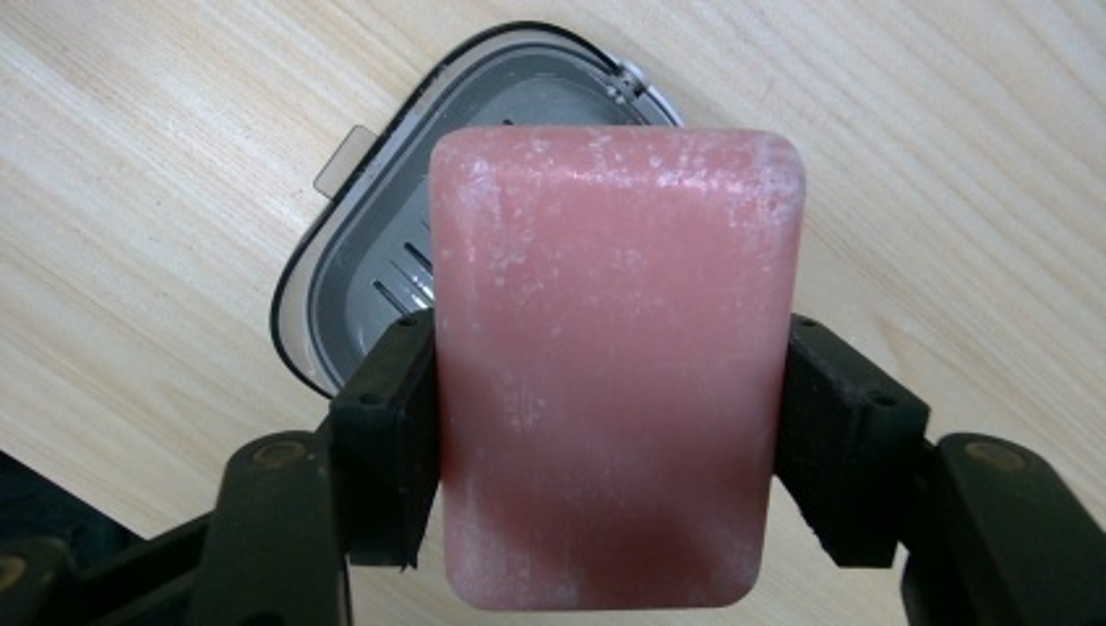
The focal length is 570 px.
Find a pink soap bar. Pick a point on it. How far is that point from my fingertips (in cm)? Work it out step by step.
Where the fingertips would meet: pixel (596, 356), depth ≈ 11.2 cm
Pink soap bar: pixel (616, 230), depth ≈ 7.6 cm
Forward = object depth − fingertip depth = 7.6 − 11.2 = -3.6 cm
Right of the fingertips ≈ 0.0 cm
Down from the fingertips ≈ -1.9 cm
Total distance = √(forward² + right² + down²) = √((-3.6)² + 0.0² + (-1.9)²) = 4.1 cm
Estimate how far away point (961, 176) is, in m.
0.20
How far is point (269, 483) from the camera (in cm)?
6.3
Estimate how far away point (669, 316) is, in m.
0.08
